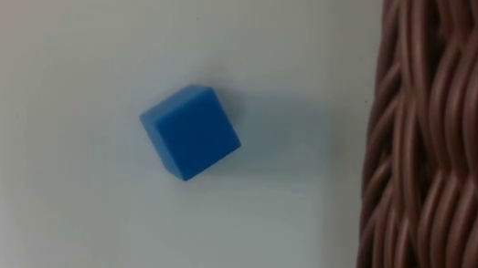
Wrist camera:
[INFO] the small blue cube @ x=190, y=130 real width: 3.5 cm.
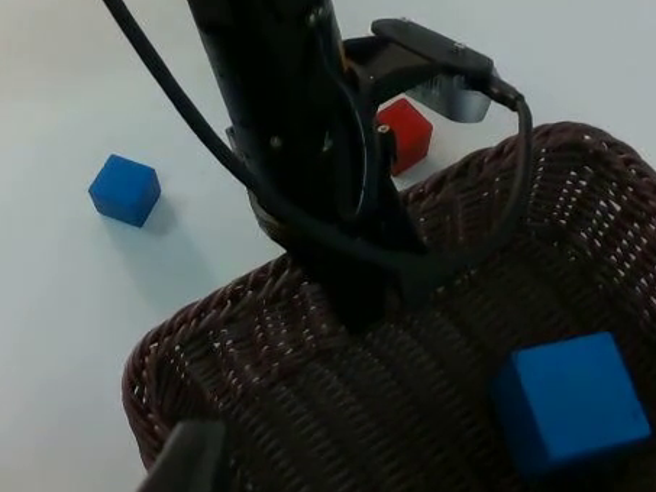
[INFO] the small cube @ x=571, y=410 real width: 6.6 cm.
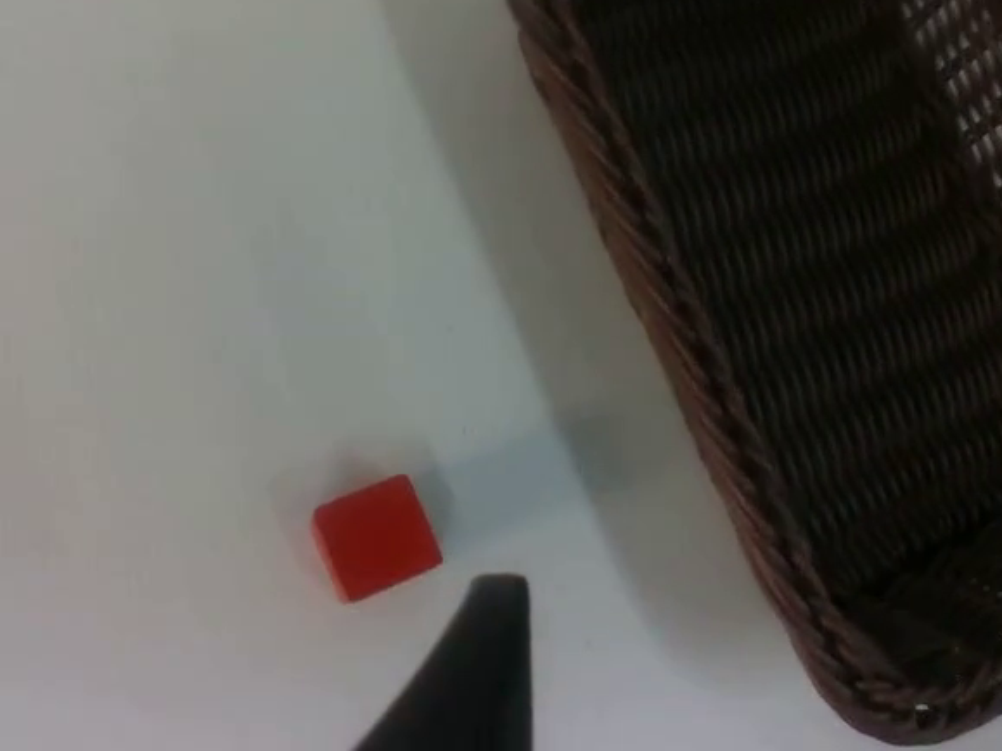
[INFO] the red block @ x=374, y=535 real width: 3.0 cm.
